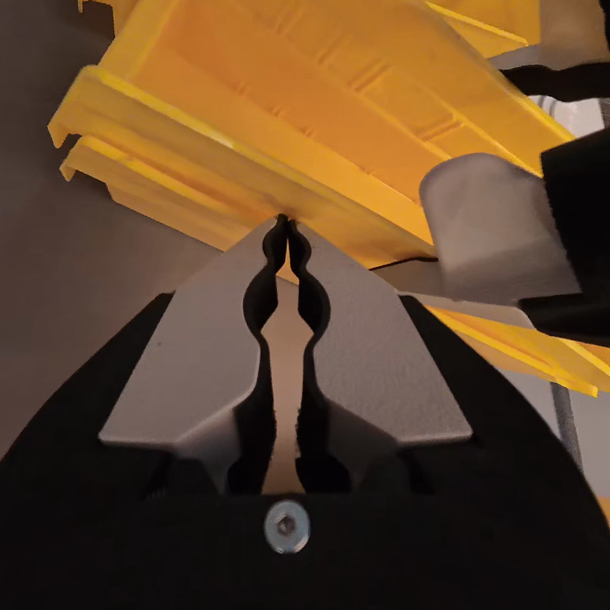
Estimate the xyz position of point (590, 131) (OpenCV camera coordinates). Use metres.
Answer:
(0.325, -0.199, 0.435)

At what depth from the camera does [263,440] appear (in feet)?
0.803

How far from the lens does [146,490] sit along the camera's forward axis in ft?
0.201

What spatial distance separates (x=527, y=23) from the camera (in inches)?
10.35

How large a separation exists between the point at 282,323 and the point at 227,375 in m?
0.181

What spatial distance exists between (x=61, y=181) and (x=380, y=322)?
0.201m

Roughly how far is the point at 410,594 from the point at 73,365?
0.664 feet

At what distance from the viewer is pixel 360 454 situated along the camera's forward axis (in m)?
0.074

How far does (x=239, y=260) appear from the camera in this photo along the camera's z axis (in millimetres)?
106

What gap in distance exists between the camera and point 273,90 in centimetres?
19.7

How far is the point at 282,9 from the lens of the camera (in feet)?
0.499

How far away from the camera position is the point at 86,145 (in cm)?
11.9

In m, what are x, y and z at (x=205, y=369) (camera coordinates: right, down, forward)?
(-0.020, 0.012, 0.078)

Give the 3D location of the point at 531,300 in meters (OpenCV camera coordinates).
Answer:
(0.062, -0.002, 0.111)

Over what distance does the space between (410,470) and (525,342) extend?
0.139 meters

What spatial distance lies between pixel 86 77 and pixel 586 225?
0.119 meters

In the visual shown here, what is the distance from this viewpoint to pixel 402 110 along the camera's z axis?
18.8cm
